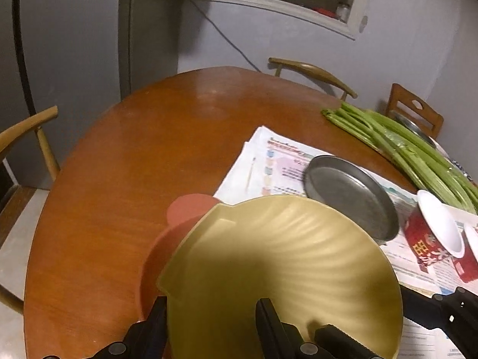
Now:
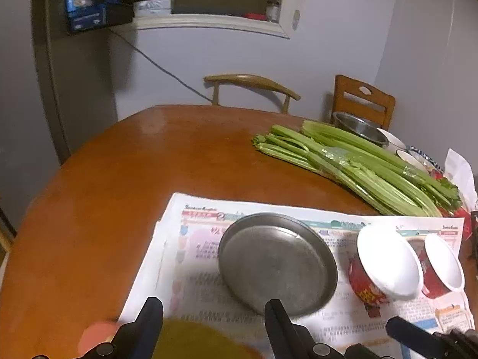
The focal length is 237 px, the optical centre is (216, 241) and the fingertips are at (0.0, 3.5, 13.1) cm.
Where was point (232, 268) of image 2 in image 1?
[315, 190]
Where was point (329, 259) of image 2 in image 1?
[392, 211]
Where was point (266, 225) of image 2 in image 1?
[340, 170]
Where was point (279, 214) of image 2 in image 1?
[352, 165]
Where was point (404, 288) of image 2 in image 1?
[451, 250]
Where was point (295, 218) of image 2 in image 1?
[364, 171]
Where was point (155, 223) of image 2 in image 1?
[243, 143]
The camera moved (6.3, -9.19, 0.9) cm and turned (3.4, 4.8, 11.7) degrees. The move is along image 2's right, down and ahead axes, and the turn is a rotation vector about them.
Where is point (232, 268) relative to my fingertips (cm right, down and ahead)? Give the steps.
In image 1: (315, 190)
Lens distortion: too large to triangulate
Depth by eye ≈ 25.7 cm
Right of the camera = (x - centre x) * depth / focal length = (232 - 216) * 25.7 / 237 = 1.7 cm
Down from the camera = (y - centre y) * depth / focal length = (268 - 241) * 25.7 / 237 = 2.9 cm
From the fingertips = (right, down, depth) - fingertips = (1.7, 2.9, 25.7) - (0.0, 3.5, 13.1) = (1.7, -0.6, 12.6) cm
Would closing now pinch that exact spot? no
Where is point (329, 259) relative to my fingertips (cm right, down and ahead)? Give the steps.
In image 1: (392, 211)
Lens distortion: too large to triangulate
Depth by eye ≈ 26.1 cm
Right of the camera ≈ 13.6 cm
Down from the camera ≈ 2.2 cm
From the fingertips = (right, down, depth) - fingertips = (13.6, 2.2, 26.1) - (0.0, 3.5, 13.1) = (13.6, -1.3, 13.0) cm
Would closing now pinch that exact spot? no
